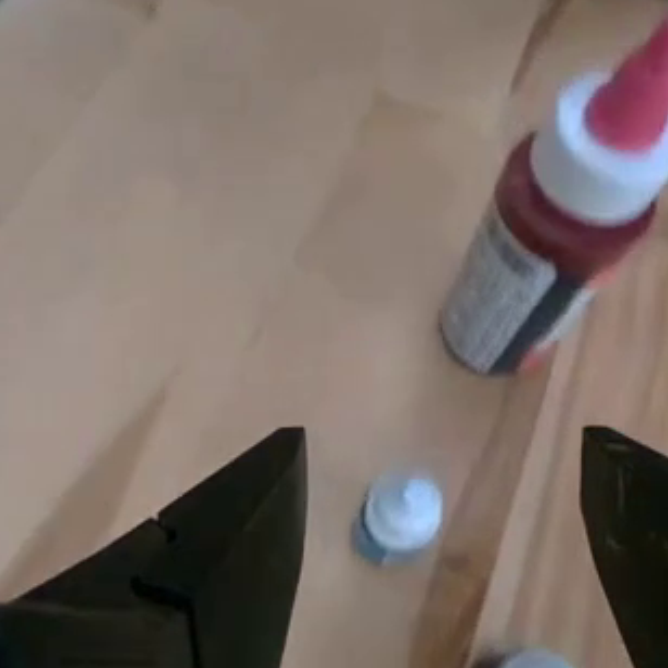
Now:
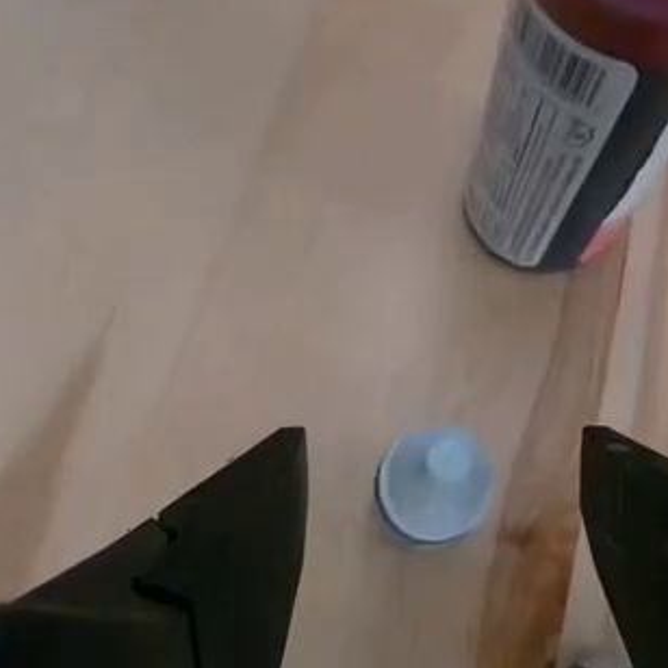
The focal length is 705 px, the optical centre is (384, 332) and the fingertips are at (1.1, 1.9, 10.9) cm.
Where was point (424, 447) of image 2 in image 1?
[400, 483]
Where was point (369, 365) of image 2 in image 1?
[361, 425]
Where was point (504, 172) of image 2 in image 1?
[471, 306]
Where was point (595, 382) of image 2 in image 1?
[519, 455]
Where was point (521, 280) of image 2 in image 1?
[476, 381]
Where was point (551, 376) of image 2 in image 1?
[489, 448]
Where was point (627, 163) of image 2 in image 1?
[550, 317]
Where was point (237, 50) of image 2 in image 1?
[286, 176]
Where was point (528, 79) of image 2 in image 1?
[491, 256]
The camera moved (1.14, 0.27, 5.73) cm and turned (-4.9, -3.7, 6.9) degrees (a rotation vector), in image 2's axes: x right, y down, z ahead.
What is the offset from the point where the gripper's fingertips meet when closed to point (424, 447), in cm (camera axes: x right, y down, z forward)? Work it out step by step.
In image 1: (400, 483)
Lens distortion: small
With the camera's turn undone = (400, 483) rotated by (4.9, 3.7, -6.9) degrees = (459, 416)
Parallax in x = 459 - 424 = 35 px
Pixels from centre = 459 - 384 = 75 px
Depth = (focal length * move right - pixels from centre * move ahead) / parallax = (705 * 1.14 - 75 * 5.73) / 35 = (803.7 - 429.75) / 35 = 373.95 / 35 = 10.7 cm
Right of the camera = (x - centre x) * depth / focal length = (424 - 384) * 10.7 / 705 = 0.6 cm
Down from the camera = (y - centre y) * depth / focal length = (447 - 332) * 10.7 / 705 = 1.7 cm
Offset = (right, down, depth) - fingertips = (0.6, 1.7, 10.7) - (1.1, 1.9, 10.9) = (-0.5, -0.2, -0.2) cm
Between the fingers? yes
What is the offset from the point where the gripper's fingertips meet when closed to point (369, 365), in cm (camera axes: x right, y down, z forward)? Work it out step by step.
In image 1: (361, 425)
Lens distortion: small
With the camera's turn undone = (361, 425) rotated by (4.9, 3.7, -6.9) degrees = (414, 364)
Parallax in x = 414 - 369 = 45 px
Pixels from centre = 414 - 384 = 30 px
Depth = (focal length * move right - pixels from centre * move ahead) / parallax = (705 * 1.14 - 30 * 5.73) / 45 = (803.7 - 171.9) / 45 = 631.8 / 45 = 14.0 cm
Right of the camera = (x - centre x) * depth / focal length = (369 - 384) * 14.0 / 705 = -0.3 cm
Down from the camera = (y - centre y) * depth / focal length = (365 - 332) * 14.0 / 705 = 0.7 cm
Offset = (right, down, depth) - fingertips = (-0.3, 0.7, 14.0) - (1.1, 1.9, 10.9) = (-1.4, -1.2, 3.1) cm
Between the fingers? no
